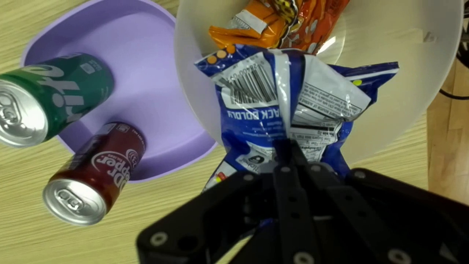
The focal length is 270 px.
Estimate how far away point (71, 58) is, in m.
0.249
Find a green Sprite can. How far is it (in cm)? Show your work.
Position in the image: (56, 89)
Edges: (43, 62), (62, 130)
Size in pixels = sqrt((62 - 43)^2 + (130 - 62)^2) = 71 px
True size: about 5.9 cm
Distance from the camera = focal length * true size / size in pixels = 270 * 5.9 / 71 = 22.4 cm
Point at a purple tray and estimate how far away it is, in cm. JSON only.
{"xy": [119, 30], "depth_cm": 26.6}
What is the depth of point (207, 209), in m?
0.097
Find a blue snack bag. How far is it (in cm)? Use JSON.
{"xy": [295, 98], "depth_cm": 15.0}
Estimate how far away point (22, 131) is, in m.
0.199
